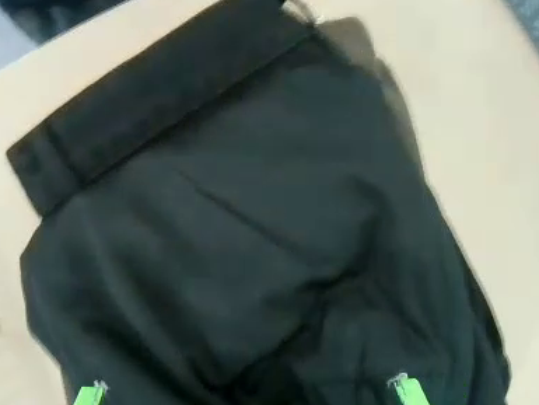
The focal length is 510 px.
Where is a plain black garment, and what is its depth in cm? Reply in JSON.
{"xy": [241, 258], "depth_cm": 20.8}
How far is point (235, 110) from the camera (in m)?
0.217
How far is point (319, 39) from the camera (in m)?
0.249
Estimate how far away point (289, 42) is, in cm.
24.3
